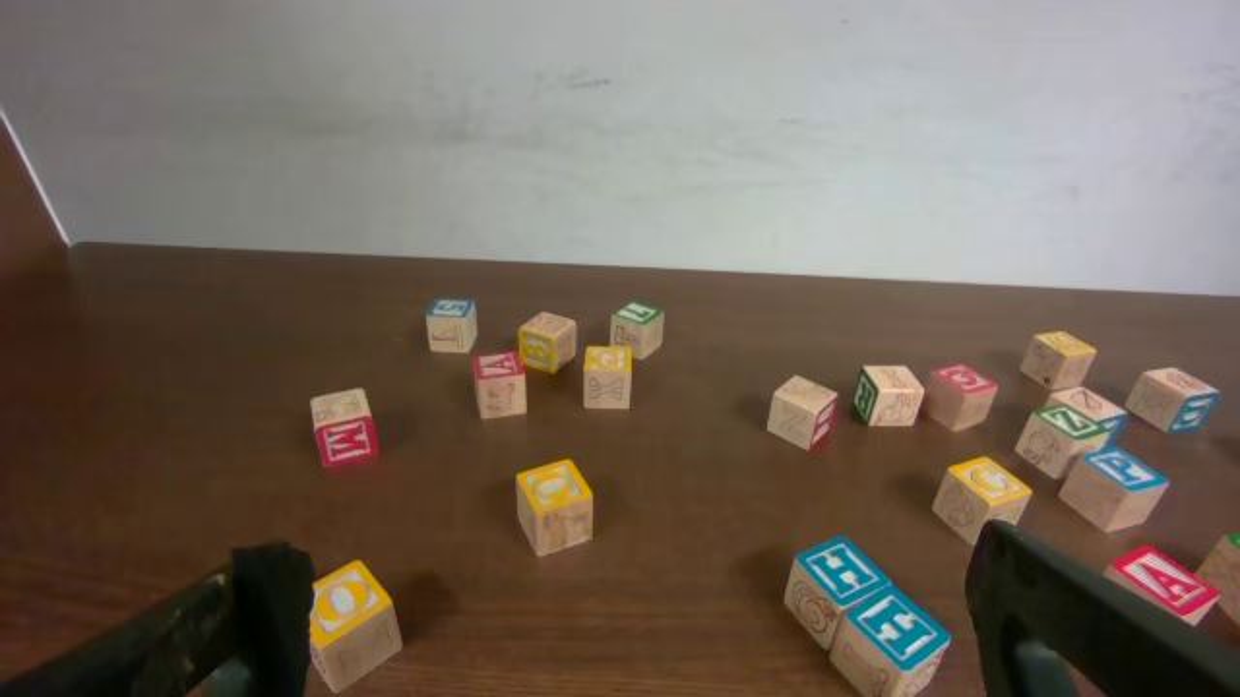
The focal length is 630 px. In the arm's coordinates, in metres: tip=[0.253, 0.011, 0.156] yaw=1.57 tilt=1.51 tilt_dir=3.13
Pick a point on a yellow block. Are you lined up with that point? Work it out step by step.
Yellow block: pixel (351, 597)
Spot straight below the gripper: below the image
Offset right in the image ~ -0.100 m
Offset up in the image ~ 0.103 m
Image right, in the arm's axes = (cos(yaw), sin(yaw)) = (cos(1.57), sin(1.57)) = (0.001, 1.000)
Image up, in the arm's axes = (-sin(yaw), cos(yaw)) = (-1.000, 0.001)
Move = offset right * image right + offset up * image up = -0.100 * (0.001, 1.000) + 0.103 * (-1.000, 0.001) = (-0.103, -0.100) m
New position = tip + move = (0.253, 0.011) + (-0.103, -0.100) = (0.150, -0.089) m
Distance to move = sqrt((-0.103)**2 + (-0.100)**2) = 0.144 m
Lined up (within 0.02 m)? 0.144 >= 0.02, so no
